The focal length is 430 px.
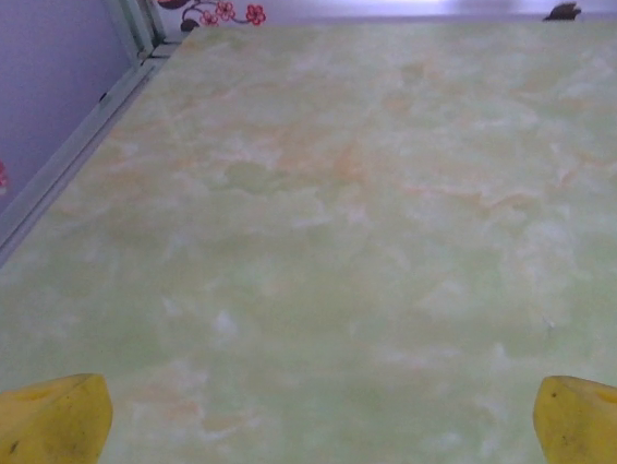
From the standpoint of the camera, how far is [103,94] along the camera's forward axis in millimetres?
412

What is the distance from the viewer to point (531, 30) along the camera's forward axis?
34.9 centimetres

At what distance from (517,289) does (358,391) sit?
85 mm

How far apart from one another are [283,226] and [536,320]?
0.127m

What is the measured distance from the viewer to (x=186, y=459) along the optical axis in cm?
15.5

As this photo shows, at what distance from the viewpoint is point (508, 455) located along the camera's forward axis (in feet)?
0.474

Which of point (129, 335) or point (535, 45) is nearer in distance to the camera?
point (129, 335)

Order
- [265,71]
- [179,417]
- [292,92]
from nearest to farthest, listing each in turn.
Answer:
[179,417] < [292,92] < [265,71]

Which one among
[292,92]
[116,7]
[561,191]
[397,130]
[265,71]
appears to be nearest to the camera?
[561,191]

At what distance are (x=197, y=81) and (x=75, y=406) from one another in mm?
308

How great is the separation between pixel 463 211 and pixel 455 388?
96mm

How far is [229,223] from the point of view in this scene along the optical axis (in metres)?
0.234

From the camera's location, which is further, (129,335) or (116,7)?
(116,7)

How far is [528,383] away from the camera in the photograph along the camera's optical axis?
16.0cm

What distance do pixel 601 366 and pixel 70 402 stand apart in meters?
0.178

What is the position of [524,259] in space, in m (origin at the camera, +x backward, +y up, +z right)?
(-0.198, -0.013, 0.102)

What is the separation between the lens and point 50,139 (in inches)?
14.15

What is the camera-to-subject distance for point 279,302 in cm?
19.7

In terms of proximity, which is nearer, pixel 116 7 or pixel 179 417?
pixel 179 417

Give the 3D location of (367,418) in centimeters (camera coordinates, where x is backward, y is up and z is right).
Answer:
(-15.8, -6.9, 2.2)

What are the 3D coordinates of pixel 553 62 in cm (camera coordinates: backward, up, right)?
(-31.1, 12.5, 18.1)

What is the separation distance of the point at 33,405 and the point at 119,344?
0.122 metres

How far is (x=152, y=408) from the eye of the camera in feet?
0.555
